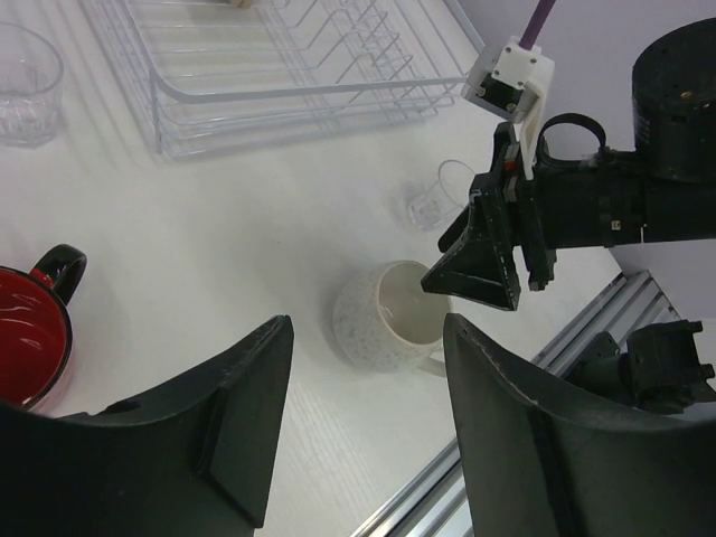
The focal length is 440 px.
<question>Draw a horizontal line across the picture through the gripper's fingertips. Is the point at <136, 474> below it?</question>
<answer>Yes.</answer>
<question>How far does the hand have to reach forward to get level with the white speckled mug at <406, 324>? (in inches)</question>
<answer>Around 5.5 in.</answer>
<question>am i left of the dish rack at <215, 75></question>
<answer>No.</answer>
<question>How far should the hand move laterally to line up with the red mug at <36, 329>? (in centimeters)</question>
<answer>22.5 cm to the left.</answer>
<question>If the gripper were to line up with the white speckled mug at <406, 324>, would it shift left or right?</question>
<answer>Right.</answer>
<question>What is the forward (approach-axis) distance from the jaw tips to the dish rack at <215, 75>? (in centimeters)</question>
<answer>Around 37.0 cm.</answer>
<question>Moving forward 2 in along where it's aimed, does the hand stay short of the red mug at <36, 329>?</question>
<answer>Yes.</answer>
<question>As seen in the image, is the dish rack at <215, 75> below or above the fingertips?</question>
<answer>Above.</answer>
